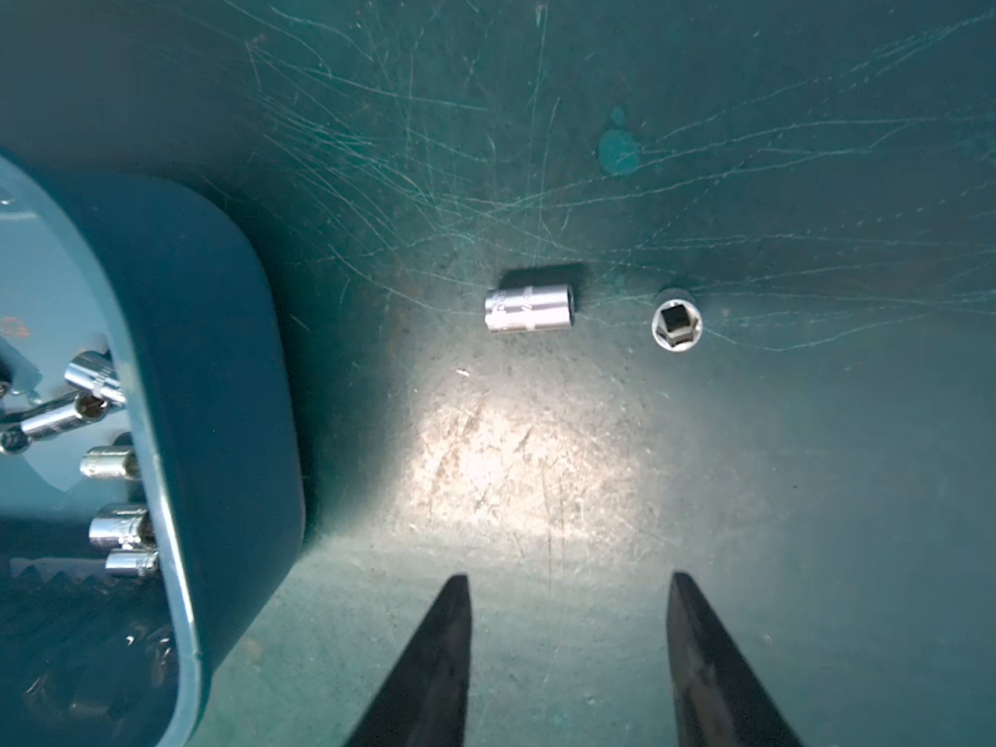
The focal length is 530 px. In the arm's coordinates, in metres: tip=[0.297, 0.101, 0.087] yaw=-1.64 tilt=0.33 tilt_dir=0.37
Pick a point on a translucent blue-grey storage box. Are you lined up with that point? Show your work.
Translucent blue-grey storage box: at (12, 665)
Where the gripper would land: (605, 451)
Offset right in the picture ≈ -0.199 m
Offset up in the picture ≈ -0.073 m
Picture right, in the arm's axes = (cos(yaw), sin(yaw)) = (cos(-1.64), sin(-1.64)) = (-0.069, -0.998)
Picture up, in the arm's axes = (-sin(yaw), cos(yaw)) = (0.998, -0.069)
Move = offset right × picture right + offset up × picture up = -0.199 × (-0.069, -0.998) + (-0.073) × (0.998, -0.069) = (-0.059, 0.204) m
New position = tip + move = (0.297, 0.101) + (-0.059, 0.204) = (0.238, 0.305) m
Length of the move = √((-0.059)² + 0.204²) = 0.212 m
Lined up (within 0.02 m)? 0.212 ≥ 0.02, so no
